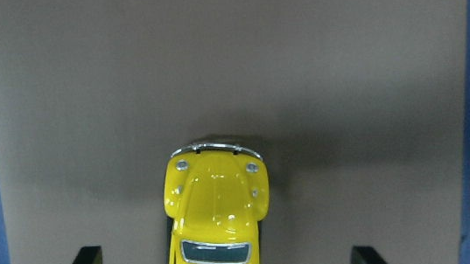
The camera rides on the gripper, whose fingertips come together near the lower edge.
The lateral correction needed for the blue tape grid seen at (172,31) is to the left.
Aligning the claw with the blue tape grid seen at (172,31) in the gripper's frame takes 22 millimeters to the left and 91 millimeters up.
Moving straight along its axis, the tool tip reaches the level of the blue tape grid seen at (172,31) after 42 millimeters.
